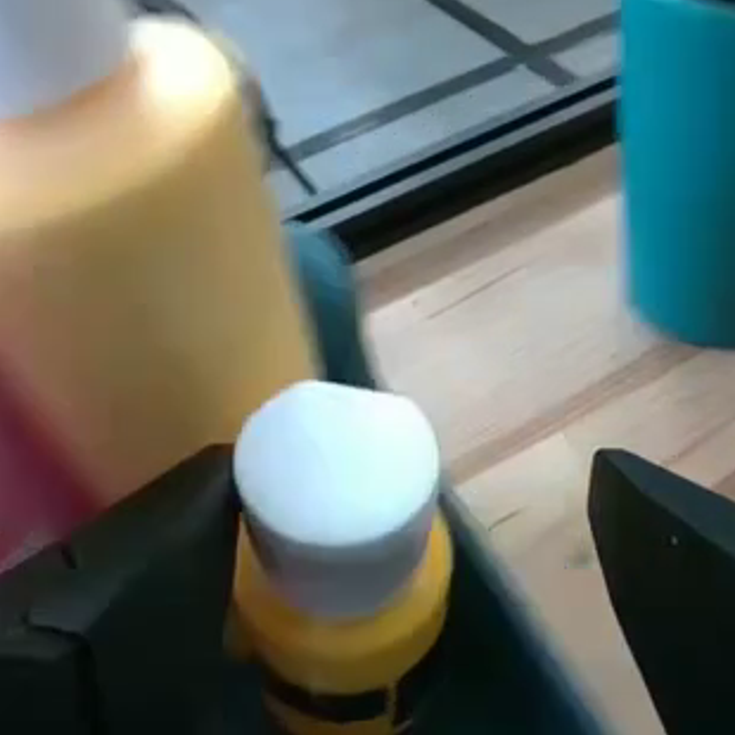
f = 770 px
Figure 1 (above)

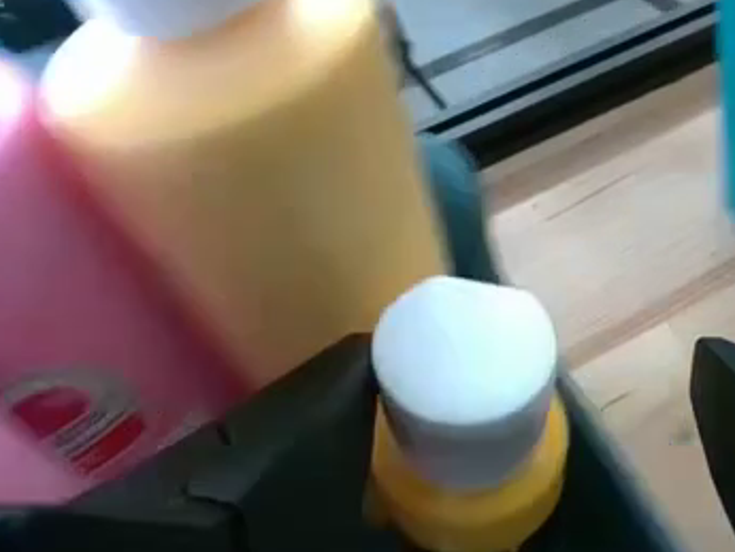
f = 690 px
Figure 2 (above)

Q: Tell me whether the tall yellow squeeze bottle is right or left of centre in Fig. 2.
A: left
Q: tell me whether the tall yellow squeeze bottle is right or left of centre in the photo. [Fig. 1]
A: left
